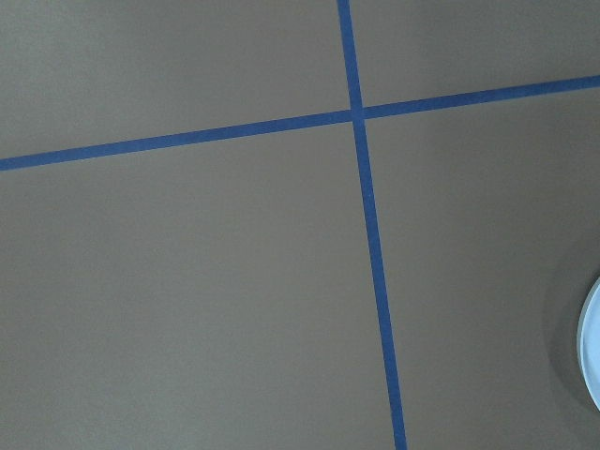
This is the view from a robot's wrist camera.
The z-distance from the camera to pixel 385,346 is 373 millimeters.
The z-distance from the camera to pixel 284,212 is 371 millimeters.
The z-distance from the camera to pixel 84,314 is 379 millimeters.
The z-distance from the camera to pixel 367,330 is 373 millimeters.
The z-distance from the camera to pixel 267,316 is 375 millimeters.
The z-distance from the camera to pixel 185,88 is 371 millimeters.
